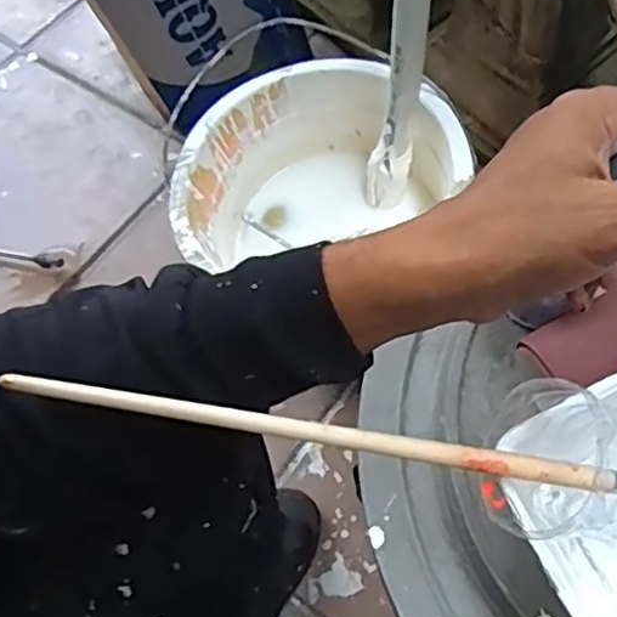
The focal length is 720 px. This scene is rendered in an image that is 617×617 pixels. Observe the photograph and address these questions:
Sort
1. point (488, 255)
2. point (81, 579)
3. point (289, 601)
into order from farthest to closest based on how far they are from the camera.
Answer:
point (289, 601), point (81, 579), point (488, 255)

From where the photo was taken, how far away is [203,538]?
0.408 metres

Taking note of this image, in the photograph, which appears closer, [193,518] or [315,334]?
[315,334]

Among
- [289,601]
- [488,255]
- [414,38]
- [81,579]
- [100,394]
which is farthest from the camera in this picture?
[289,601]

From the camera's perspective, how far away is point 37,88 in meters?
1.205

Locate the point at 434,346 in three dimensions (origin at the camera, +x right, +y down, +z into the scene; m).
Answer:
(0.080, 0.024, 0.445)

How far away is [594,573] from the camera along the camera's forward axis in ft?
1.140

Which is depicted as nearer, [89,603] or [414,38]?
[89,603]

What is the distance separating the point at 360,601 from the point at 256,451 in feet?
1.400

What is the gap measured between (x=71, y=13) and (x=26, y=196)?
0.358 meters

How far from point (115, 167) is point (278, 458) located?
51.3 cm

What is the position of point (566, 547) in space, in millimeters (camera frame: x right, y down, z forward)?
(132, 122, 353)

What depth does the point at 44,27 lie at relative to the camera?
126.4 centimetres

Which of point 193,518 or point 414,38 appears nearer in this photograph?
point 193,518

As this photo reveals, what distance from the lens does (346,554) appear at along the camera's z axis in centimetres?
77.3

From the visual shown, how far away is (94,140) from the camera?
1123mm

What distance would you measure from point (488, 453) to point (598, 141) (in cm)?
13.6

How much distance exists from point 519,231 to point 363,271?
0.204 ft

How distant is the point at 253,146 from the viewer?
0.789m

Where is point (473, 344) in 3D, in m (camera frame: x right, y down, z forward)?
(0.100, 0.022, 0.424)

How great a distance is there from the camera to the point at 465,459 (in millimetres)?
297

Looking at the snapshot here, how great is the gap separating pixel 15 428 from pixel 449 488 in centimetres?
21.8

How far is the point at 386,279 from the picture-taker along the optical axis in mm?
275
